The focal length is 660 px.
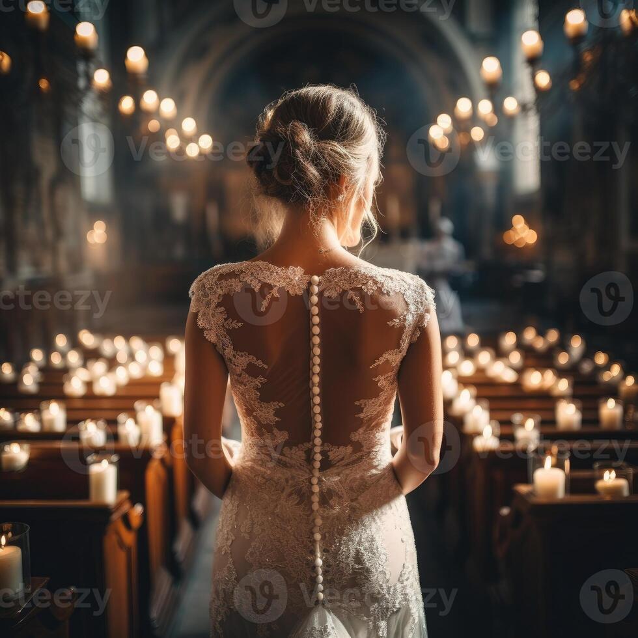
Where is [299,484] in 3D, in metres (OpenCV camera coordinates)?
(-0.05, 0.44, 1.75)

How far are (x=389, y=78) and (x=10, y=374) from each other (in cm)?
1428

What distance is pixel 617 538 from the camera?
104 inches

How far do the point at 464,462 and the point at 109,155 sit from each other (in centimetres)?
1352

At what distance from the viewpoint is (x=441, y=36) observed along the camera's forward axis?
15.6 metres

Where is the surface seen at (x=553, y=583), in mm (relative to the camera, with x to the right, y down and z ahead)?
(928, 1049, 2611)

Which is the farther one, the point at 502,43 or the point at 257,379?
the point at 502,43

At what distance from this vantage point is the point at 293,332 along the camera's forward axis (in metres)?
1.62

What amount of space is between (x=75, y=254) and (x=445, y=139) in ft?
25.6

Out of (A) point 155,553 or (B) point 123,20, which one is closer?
(A) point 155,553

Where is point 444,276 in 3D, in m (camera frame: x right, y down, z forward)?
(1.91, -0.65, 10.04)

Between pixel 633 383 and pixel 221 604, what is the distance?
3444 mm

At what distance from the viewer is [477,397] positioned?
4.61m

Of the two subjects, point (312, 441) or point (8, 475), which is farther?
point (8, 475)

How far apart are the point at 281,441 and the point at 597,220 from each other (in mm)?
9319

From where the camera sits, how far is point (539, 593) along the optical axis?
264cm

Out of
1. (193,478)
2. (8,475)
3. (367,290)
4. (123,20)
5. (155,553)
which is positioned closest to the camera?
(367,290)

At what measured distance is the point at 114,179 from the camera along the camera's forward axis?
51.4 ft

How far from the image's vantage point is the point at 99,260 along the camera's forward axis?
15055mm

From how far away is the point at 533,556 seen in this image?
273 centimetres

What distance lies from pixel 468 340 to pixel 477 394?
2196 mm

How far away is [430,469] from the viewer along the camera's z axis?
181cm

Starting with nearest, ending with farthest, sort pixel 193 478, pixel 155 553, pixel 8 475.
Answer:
pixel 8 475, pixel 155 553, pixel 193 478
